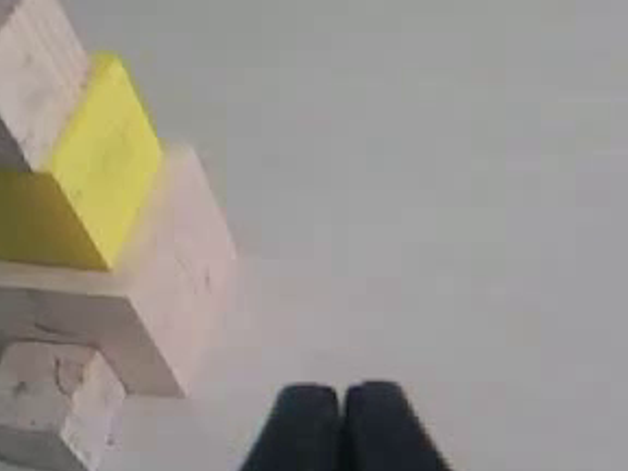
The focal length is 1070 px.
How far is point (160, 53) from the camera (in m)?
0.613
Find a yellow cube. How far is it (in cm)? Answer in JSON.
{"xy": [66, 212], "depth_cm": 38.0}
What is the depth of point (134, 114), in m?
0.415
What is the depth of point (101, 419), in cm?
44.7
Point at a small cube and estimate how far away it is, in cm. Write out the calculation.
Pixel: (53, 397)
Opposite edges: (30, 464), (70, 344)
Size in pixels = √((70 - 30)² + (464 - 344)²) = 126 px
True size ≈ 5.3 cm
Distance = focal length · true size / size in pixels = 1070 · 5.3 / 126 = 45.0 cm
